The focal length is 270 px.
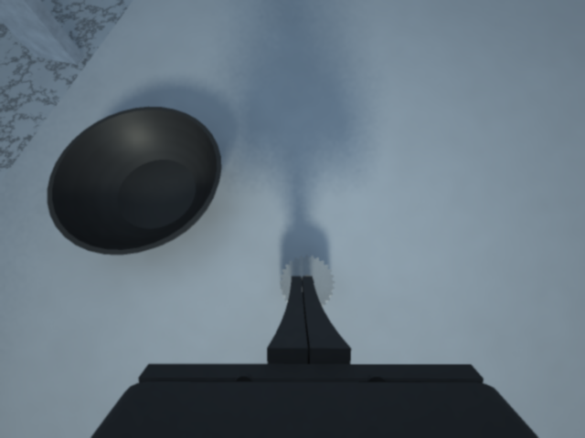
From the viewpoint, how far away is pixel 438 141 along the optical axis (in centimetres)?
21.5

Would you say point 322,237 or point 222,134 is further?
point 222,134

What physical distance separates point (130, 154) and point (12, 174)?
94 millimetres

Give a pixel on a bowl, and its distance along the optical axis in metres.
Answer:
[134, 181], 0.196 metres

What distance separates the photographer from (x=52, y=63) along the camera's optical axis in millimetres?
1394

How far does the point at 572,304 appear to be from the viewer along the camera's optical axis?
17.0 cm

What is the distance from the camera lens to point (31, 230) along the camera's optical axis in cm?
18.6

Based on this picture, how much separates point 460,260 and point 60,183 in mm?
264

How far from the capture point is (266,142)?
21.4 cm

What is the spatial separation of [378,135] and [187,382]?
210 millimetres

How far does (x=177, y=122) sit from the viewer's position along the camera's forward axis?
0.190 m

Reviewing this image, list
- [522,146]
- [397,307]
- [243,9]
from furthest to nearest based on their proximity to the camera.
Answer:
[243,9] → [522,146] → [397,307]

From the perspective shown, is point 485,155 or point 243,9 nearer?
point 485,155

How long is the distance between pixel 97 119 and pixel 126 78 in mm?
49

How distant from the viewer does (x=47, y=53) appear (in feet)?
4.471

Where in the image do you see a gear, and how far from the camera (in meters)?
[309,269], 0.160 meters

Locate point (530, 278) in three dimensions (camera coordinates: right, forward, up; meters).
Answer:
(0.157, 0.176, -0.039)

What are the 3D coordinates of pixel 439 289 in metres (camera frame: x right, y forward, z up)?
(0.095, 0.173, -0.046)

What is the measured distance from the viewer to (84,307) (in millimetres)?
168
